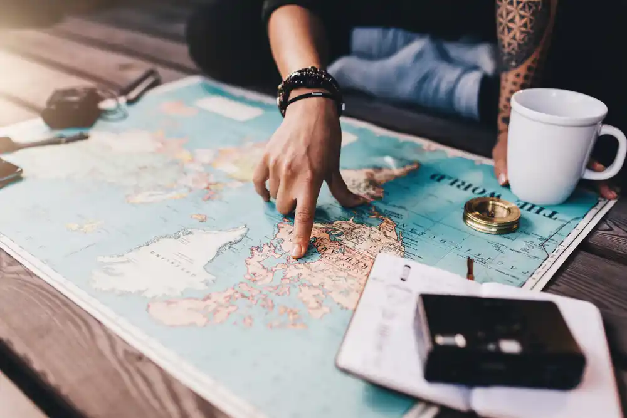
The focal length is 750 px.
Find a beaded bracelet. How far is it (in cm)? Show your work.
Position in the image: (308, 83)
Endpoints: (278, 88), (338, 85)
Span in the image = sqrt((338 - 278)**2 + (88 - 85)**2) = 60 px
Actual span ~ 6.8 cm
Distance = focal length * actual span / span in the image = 750 * 6.8 / 60 = 85.0 cm
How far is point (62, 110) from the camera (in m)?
0.956
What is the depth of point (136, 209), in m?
0.771
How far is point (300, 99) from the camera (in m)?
0.814
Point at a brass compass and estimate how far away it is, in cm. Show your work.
Position in the image: (491, 215)
Endpoints: (464, 211), (520, 219)
Span in the image = sqrt((520 - 464)**2 + (219 - 211)**2) = 57 px
Actual span ~ 5.7 cm
Distance = focal length * actual span / span in the image = 750 * 5.7 / 57 = 75.0 cm
